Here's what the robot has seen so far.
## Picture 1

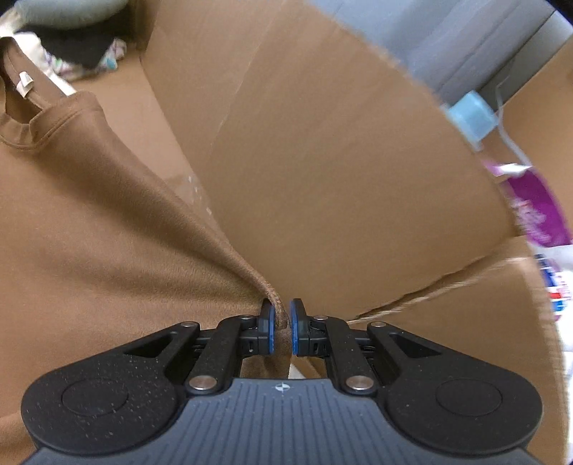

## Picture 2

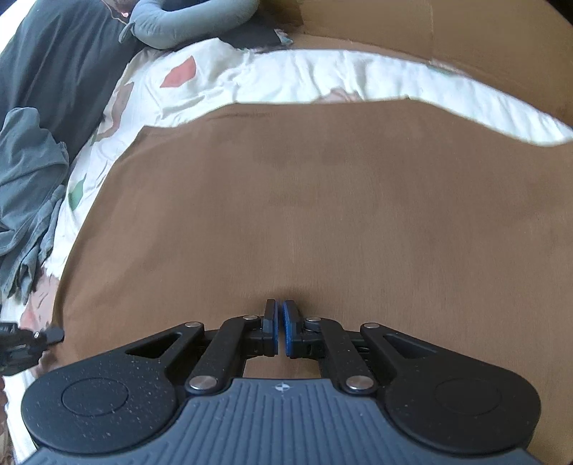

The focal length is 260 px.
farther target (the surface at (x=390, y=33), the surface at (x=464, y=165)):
surface at (x=390, y=33)
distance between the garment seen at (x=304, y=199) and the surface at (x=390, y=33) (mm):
358
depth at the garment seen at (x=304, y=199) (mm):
195
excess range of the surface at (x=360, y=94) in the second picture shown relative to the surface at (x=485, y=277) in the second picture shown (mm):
117
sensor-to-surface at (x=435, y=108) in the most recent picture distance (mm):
189
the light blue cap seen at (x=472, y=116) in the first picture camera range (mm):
165
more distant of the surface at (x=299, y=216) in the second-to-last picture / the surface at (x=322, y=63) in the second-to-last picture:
surface at (x=299, y=216) in the second-to-last picture
